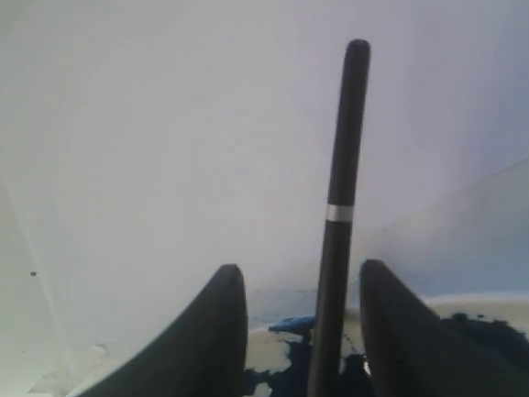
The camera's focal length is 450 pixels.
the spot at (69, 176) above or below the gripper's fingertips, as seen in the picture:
above
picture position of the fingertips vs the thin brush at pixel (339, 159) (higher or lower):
lower
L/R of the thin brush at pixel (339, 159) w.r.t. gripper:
right
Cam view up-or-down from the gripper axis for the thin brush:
up
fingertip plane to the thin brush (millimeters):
53
